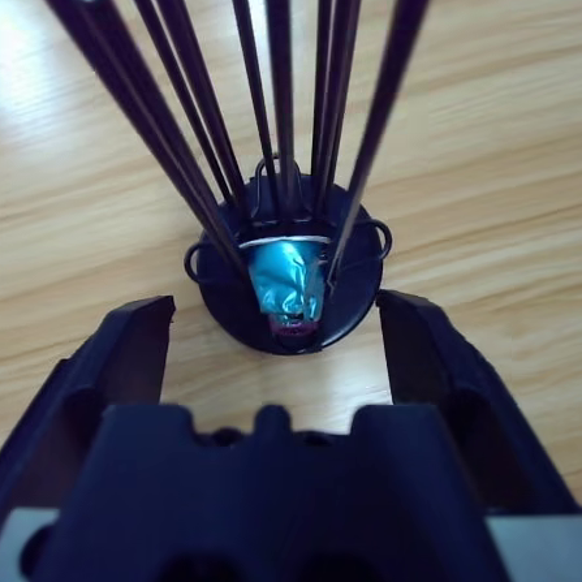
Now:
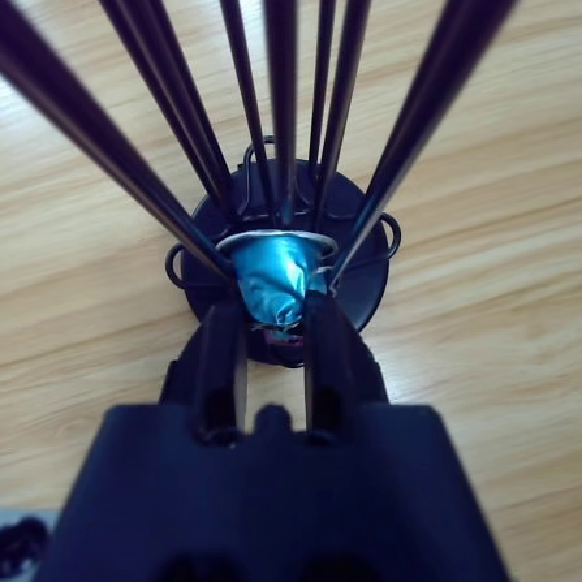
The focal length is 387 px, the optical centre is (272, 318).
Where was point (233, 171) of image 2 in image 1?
[247, 182]
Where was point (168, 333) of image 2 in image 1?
[185, 325]
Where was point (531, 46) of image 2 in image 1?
[514, 77]
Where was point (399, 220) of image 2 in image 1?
[391, 227]
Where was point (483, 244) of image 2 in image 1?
[468, 251]
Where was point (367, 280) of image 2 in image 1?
[363, 280]
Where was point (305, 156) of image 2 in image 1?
[308, 171]
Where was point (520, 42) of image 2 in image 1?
[503, 74]
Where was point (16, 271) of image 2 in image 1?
[50, 267]
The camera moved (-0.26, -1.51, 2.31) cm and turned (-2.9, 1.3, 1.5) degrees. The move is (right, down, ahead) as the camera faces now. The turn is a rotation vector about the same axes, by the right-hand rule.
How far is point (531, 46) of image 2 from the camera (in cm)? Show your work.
Match in image 1: (514, 77)
Lens distortion: too large to triangulate
Depth ≈ 21.5 cm
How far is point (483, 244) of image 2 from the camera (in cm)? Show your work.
Match in image 1: (468, 251)
Lens distortion: small
Without the rotation = (468, 251) rotated by (2.9, -1.3, -1.5) degrees = (457, 226)
Parallax in x = 457 - 483 = -26 px
Pixels from centre = 457 - 272 = 185 px
Depth = (focal length * move right - pixels from centre * move ahead) / parallax = (387 * (-0.26) - 185 * 2.31) / (-26) = (-100.62 - 427.35) / (-26) = -527.97 / (-26) = 20.3 cm
